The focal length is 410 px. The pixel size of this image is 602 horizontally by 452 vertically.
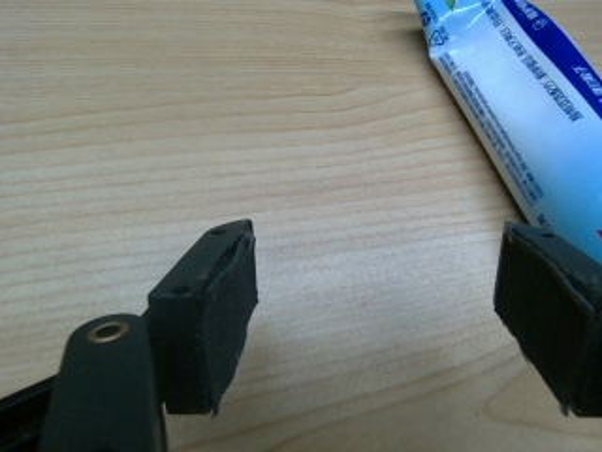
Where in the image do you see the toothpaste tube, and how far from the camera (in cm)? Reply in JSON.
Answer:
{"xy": [561, 142], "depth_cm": 12.3}

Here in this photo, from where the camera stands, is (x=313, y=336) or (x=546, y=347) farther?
(x=313, y=336)

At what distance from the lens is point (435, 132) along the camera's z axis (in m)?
0.161

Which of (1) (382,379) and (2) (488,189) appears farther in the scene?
(2) (488,189)

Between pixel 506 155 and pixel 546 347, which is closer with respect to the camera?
pixel 546 347

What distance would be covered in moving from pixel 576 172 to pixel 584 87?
3.3cm

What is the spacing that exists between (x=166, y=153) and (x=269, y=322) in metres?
0.074

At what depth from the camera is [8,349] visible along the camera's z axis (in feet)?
0.379

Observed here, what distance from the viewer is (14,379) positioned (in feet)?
0.366

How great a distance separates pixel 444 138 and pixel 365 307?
80 millimetres

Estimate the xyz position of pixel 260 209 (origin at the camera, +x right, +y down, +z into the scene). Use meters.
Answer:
(-0.013, -0.005, 0.140)

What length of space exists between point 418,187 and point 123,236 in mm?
101

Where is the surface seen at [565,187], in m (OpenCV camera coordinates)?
(0.081, -0.012, 0.118)

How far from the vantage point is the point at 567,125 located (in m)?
0.124

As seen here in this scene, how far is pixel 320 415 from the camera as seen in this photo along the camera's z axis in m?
0.107

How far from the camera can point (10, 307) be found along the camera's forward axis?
0.398ft

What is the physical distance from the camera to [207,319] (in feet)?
0.226

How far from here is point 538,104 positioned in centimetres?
13.3
